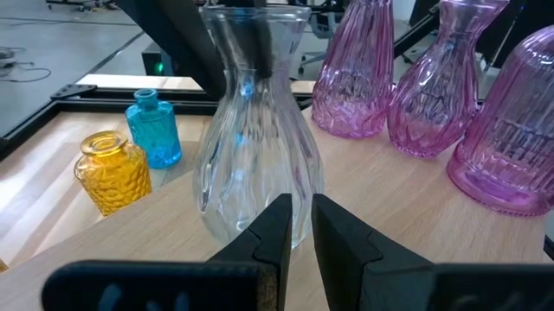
(1) If x increases rightward in the image, is the image x of the yellow vase at (112,175) minus the image x of the pink vase at (352,86) negative or positive?
Options: positive | negative
Solution: negative
(2) Camera's view: is rightward or leftward the way to push the yellow vase at (112,175) so it ends up touching the pink vase at (352,86)?
Options: leftward | rightward
Solution: rightward
